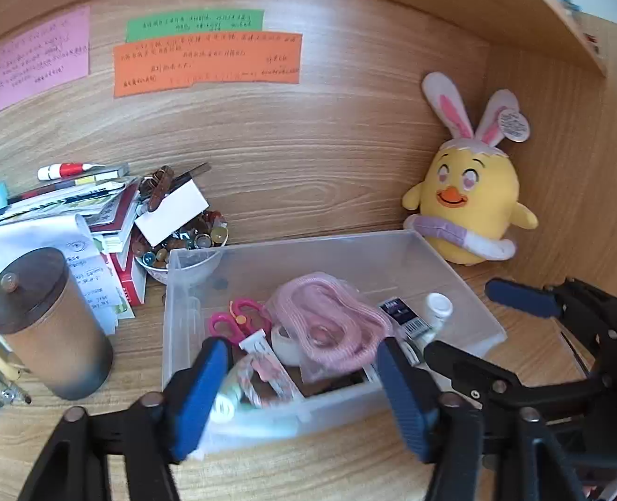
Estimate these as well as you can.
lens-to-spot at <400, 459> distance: 17 cm
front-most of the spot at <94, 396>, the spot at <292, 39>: The spot at <94, 396>
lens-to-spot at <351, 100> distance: 33 cm
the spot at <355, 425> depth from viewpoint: 20 cm
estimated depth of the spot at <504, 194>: 30 cm
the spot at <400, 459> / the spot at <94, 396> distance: 27 cm
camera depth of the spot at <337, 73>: 30 cm
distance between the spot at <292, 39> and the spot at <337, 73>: 7 cm
